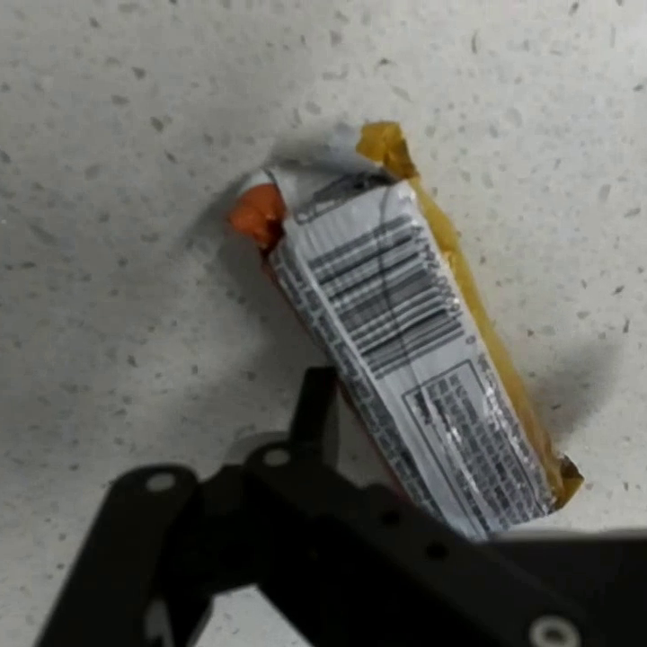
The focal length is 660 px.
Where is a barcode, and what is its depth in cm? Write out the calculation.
Pixel: (386, 290)
Edges: (360, 236), (422, 355)
Apparent size = sqrt((422 - 360)^2 + (355 - 236)^2) = 134 px
Physical size: about 3.2 cm
Distance = focal length * physical size / apparent size = 660 * 3.2 / 134 = 15.8 cm
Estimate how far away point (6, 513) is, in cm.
19.6
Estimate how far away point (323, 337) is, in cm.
15.2
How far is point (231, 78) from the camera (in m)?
0.154
